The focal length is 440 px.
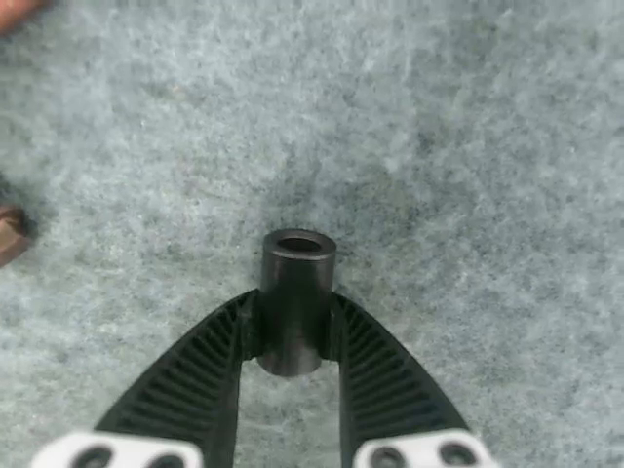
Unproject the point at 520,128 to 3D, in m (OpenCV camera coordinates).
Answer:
(0.055, -0.030, 0.122)

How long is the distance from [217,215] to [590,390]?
0.129 metres

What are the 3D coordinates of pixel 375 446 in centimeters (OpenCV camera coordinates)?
(0.9, 3.7, 7.7)

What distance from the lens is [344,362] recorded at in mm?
101

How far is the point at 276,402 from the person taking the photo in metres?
0.137

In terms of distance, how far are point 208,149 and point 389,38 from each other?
0.187 ft

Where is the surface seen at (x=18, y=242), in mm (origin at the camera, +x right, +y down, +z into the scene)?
(-80, 2, 115)

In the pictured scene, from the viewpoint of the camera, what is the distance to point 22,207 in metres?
0.123

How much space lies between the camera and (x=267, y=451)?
0.140 metres

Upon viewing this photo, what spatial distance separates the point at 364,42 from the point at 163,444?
103mm

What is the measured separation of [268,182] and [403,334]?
0.061 m

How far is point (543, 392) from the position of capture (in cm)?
14.0

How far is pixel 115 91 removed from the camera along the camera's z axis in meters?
0.118

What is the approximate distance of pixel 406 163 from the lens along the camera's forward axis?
0.404 ft

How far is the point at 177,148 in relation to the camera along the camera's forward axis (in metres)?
0.121

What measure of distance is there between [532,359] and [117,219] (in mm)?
131

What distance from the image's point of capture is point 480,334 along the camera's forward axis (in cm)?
13.5

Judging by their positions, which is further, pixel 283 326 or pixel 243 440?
pixel 243 440

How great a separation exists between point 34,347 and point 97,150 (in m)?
0.062
